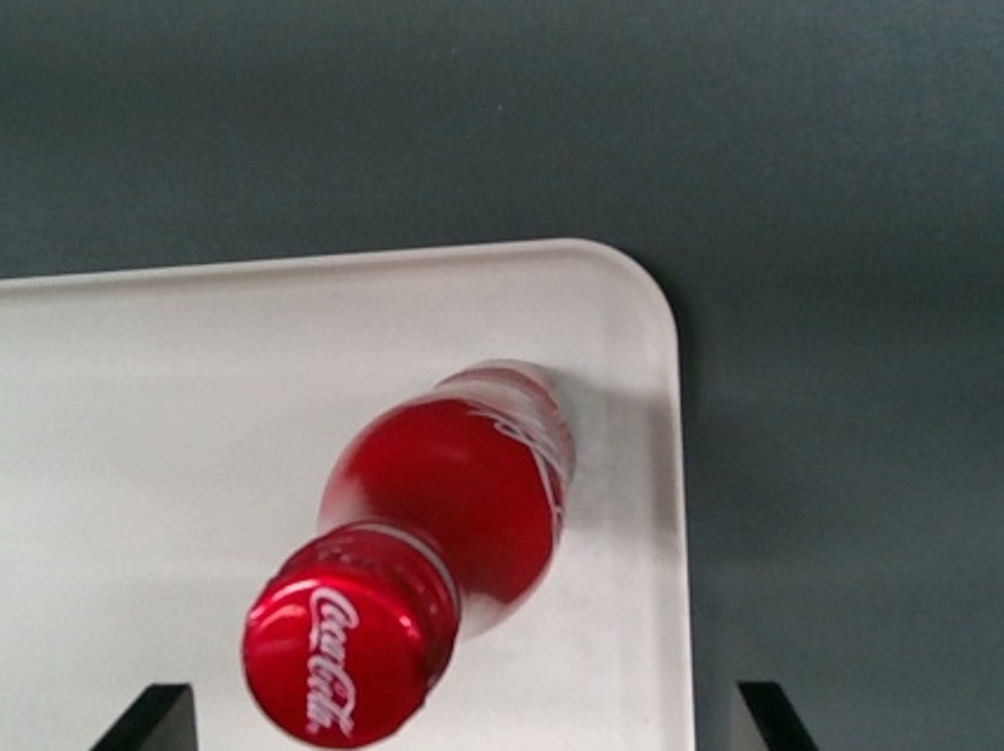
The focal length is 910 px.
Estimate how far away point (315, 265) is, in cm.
30.1
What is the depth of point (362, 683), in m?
0.140
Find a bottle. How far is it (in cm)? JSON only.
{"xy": [440, 518], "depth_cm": 17.6}
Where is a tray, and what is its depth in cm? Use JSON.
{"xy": [31, 492], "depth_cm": 32.1}
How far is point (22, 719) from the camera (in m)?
0.330
